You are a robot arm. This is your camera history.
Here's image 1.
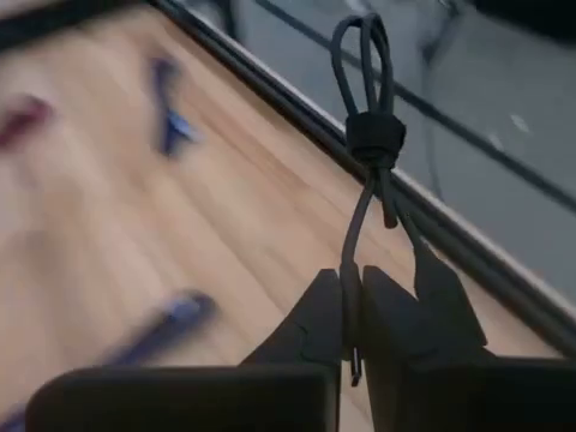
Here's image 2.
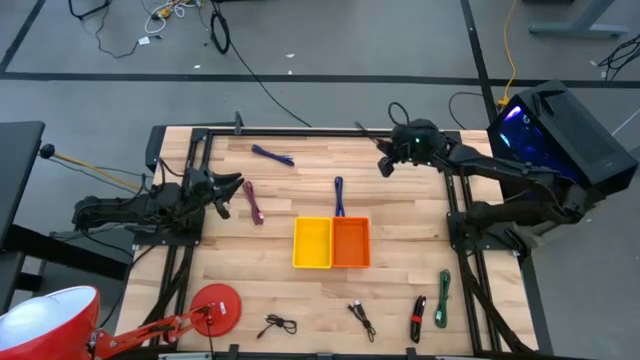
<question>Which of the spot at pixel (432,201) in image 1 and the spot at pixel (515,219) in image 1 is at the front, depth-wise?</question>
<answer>The closer one is the spot at pixel (432,201) in image 1.</answer>
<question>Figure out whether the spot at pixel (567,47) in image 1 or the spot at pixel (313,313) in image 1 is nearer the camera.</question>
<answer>The closer one is the spot at pixel (313,313) in image 1.</answer>
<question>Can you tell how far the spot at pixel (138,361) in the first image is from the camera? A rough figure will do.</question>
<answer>270 mm, roughly.</answer>
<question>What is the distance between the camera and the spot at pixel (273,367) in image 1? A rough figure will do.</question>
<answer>The spot at pixel (273,367) in image 1 sits about 36 mm away.</answer>
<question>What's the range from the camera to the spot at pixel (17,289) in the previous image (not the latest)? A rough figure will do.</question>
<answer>That's 320 mm.</answer>
